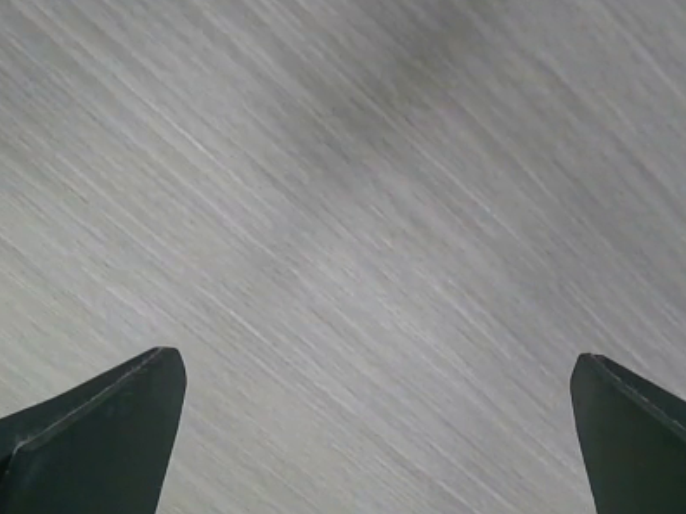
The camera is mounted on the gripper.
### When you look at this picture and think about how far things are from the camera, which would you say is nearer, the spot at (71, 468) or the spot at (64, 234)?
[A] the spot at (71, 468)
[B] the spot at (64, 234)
[A] the spot at (71, 468)

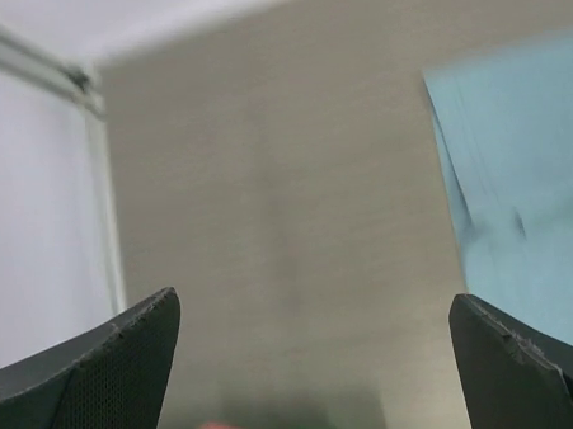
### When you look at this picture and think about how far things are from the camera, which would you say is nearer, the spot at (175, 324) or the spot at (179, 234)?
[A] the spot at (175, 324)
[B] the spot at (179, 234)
[A] the spot at (175, 324)

